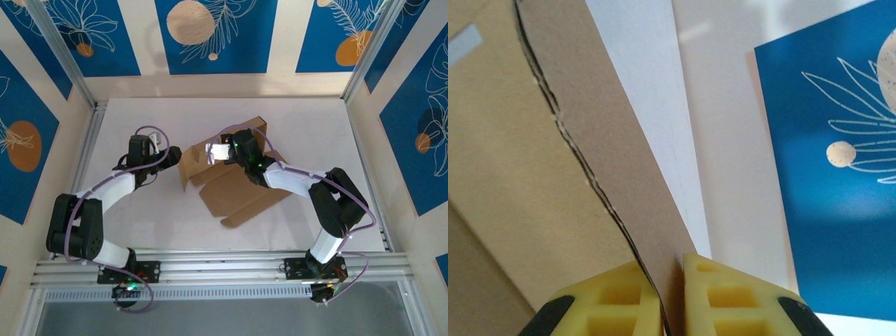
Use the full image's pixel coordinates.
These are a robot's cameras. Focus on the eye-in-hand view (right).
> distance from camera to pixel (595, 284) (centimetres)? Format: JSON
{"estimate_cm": 6.9}
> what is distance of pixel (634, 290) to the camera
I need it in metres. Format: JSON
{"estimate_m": 0.071}
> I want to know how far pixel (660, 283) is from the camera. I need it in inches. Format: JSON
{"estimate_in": 2.8}
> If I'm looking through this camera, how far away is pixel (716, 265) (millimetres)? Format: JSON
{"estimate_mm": 80}
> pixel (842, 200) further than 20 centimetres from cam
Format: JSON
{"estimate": true}
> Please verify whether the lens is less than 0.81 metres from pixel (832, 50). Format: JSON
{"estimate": true}
